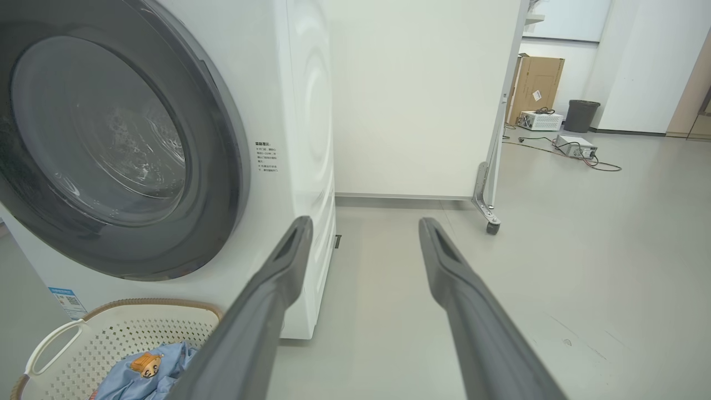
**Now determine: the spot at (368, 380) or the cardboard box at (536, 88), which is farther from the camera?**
The cardboard box at (536, 88)

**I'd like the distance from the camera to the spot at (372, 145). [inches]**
Around 39.7 inches

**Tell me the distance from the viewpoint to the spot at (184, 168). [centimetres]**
Around 44.9 centimetres

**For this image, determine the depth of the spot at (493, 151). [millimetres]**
Around 1012 millimetres

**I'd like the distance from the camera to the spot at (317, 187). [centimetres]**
Around 56.4 centimetres

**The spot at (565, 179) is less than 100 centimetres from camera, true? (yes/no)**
No

